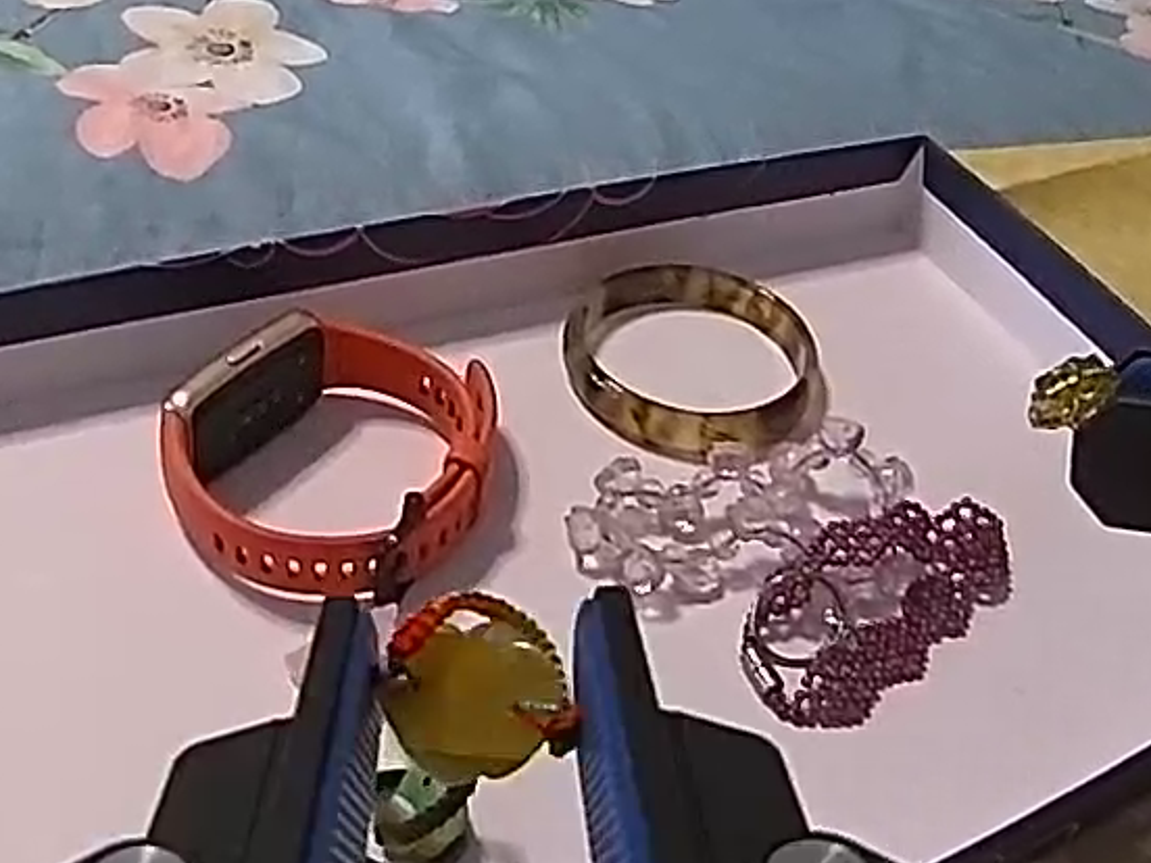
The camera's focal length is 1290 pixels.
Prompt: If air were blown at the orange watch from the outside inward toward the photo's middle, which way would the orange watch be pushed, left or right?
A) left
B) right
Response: B

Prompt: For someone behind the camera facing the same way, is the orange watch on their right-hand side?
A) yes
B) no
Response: B

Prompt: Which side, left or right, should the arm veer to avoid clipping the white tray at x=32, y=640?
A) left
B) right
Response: B

